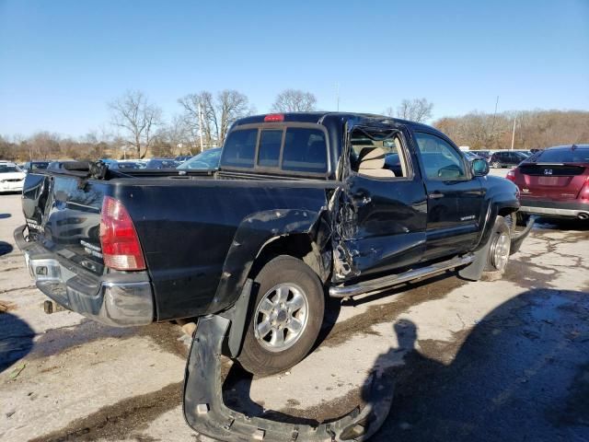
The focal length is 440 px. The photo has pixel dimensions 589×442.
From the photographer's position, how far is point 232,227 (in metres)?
2.93

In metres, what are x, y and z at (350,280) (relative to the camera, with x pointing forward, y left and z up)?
(4.00, -0.51, -0.54)

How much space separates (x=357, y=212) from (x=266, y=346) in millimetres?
1375

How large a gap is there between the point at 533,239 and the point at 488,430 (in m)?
7.23

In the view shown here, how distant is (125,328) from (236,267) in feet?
6.28

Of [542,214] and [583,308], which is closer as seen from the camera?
[583,308]

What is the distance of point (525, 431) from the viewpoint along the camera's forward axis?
8.95 feet

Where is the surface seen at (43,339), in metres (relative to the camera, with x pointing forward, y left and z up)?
(3.95, 2.27, -1.07)

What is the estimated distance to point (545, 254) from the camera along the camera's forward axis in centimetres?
752

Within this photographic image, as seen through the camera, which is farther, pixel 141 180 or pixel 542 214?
pixel 542 214

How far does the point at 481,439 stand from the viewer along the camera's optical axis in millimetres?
2639

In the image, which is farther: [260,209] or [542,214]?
[542,214]

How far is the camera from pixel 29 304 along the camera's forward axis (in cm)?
479

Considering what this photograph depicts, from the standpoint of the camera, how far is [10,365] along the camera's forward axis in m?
3.46

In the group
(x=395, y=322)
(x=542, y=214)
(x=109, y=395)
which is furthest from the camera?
(x=542, y=214)

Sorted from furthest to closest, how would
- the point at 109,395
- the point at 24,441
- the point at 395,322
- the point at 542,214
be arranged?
1. the point at 542,214
2. the point at 395,322
3. the point at 109,395
4. the point at 24,441

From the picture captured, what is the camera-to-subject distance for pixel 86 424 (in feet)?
8.97

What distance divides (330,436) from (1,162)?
23.5m

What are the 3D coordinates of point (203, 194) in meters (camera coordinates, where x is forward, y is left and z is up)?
(2.83, 0.59, 0.17)

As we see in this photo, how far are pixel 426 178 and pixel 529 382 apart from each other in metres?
2.14

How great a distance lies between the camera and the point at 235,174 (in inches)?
190

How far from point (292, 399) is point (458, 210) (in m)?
3.05

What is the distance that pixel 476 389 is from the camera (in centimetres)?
320
